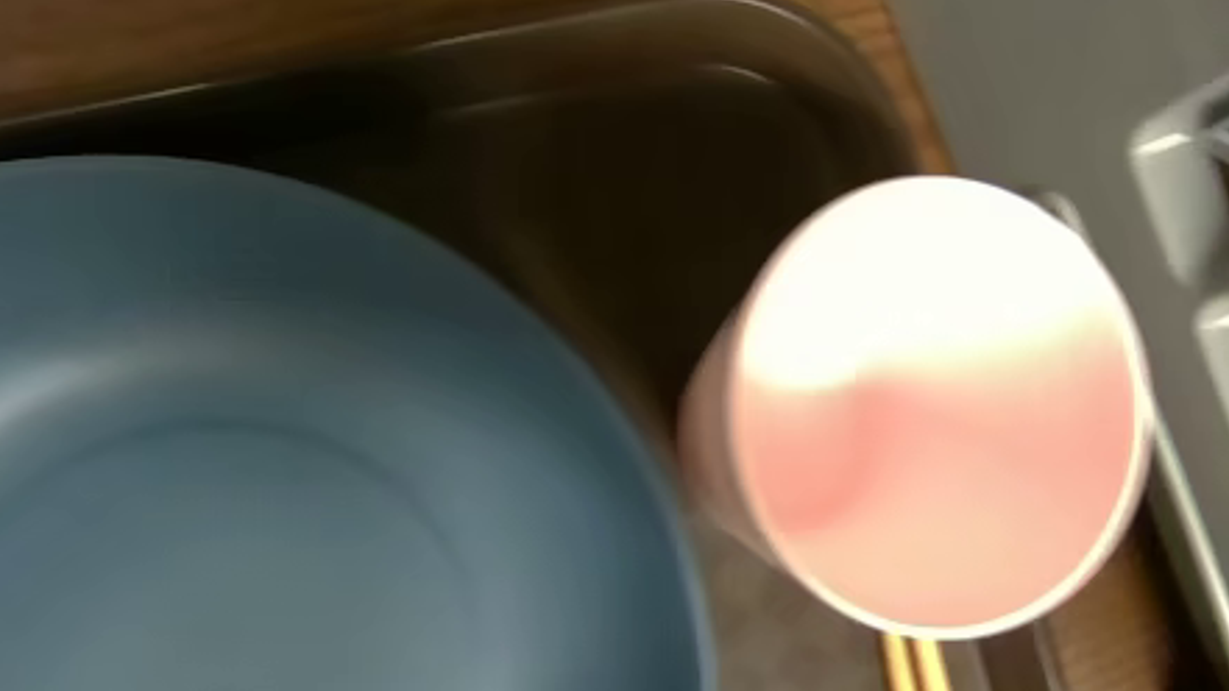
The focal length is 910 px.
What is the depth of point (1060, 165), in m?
0.21
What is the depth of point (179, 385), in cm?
19.7
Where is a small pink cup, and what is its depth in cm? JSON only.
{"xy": [915, 427], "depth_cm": 20.7}
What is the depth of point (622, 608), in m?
0.19
